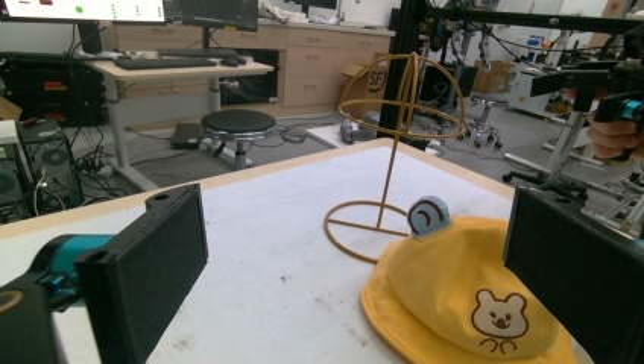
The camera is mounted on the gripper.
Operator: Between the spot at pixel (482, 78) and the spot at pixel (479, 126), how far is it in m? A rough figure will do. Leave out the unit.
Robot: 1.3
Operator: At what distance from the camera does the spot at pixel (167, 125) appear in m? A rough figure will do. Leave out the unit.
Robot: 2.6
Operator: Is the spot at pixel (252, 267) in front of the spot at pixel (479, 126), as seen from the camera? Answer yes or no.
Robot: yes
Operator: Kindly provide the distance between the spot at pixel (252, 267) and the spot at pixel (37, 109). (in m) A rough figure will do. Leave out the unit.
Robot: 2.8
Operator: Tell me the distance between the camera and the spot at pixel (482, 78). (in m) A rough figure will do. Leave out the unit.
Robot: 4.2
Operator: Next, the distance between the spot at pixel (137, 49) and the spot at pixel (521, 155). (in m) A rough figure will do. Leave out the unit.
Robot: 3.3
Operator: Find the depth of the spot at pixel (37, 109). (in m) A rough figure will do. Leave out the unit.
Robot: 2.4
